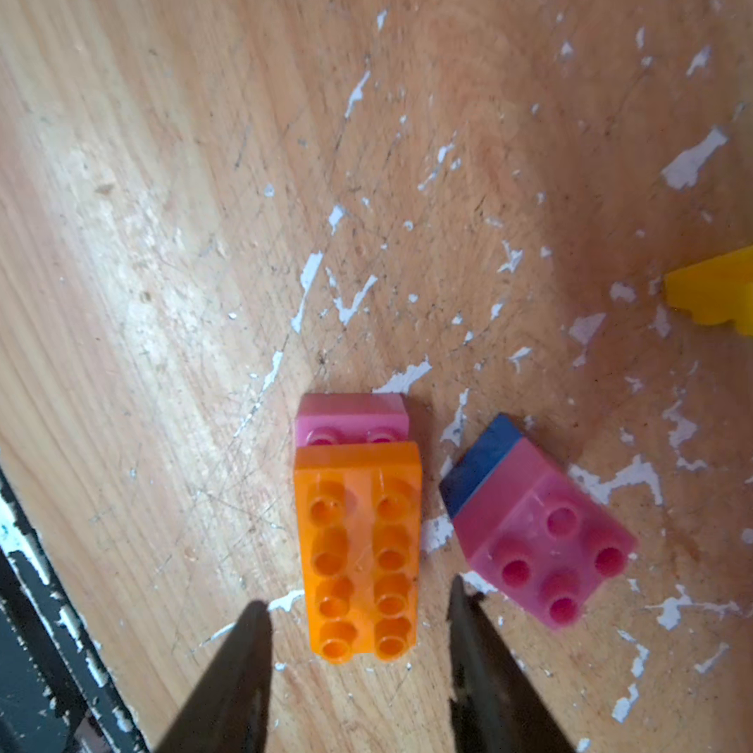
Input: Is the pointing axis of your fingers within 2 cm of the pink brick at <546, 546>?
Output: No
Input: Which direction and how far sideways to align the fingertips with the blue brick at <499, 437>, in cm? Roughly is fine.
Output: Probably 4 cm to the right.
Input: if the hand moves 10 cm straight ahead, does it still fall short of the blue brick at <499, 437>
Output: No
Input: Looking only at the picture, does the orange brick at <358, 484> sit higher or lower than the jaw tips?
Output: In the picture, the orange brick at <358, 484> appears higher than the jaw tips.
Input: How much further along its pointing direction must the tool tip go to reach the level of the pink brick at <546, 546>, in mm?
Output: 23 mm.
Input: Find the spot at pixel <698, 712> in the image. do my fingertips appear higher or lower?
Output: The fingertips are higher in the image.
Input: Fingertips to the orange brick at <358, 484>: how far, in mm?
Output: Looks like 29 mm.
